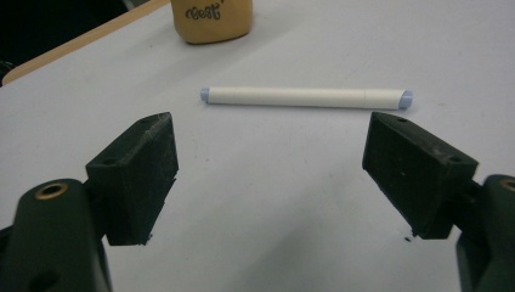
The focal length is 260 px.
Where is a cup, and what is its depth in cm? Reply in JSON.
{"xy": [210, 20], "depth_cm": 24.3}
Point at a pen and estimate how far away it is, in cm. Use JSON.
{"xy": [307, 97], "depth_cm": 18.0}
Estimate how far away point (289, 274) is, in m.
0.123
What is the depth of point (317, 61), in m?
0.217
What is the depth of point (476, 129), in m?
0.152
